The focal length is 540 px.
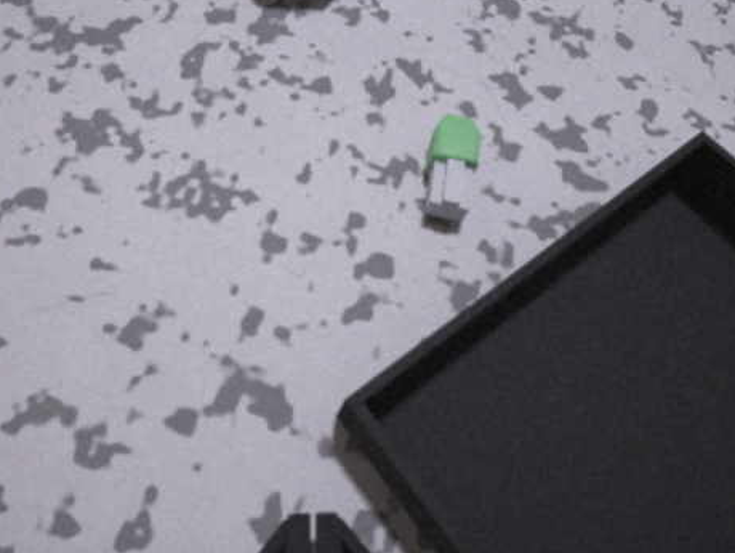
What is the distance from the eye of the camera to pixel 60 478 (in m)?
0.122

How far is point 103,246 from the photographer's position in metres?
0.147

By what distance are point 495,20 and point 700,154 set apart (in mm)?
86

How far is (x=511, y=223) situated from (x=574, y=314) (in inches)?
1.29

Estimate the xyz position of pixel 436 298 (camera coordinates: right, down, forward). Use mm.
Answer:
(19, 6, 156)

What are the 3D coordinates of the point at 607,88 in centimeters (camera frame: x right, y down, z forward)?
(8.4, -6.6, 19.9)

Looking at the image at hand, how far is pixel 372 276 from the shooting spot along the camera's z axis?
15.5 centimetres

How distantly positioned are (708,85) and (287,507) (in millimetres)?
203

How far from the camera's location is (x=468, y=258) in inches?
6.40

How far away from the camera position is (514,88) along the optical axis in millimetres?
193

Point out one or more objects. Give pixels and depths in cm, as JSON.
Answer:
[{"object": "tray", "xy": [631, 427], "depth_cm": 14.6}, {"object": "plug", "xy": [452, 167], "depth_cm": 16.1}]

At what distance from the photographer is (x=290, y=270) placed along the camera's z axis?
0.152 m

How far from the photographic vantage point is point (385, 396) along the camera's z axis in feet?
0.455

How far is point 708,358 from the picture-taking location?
157mm
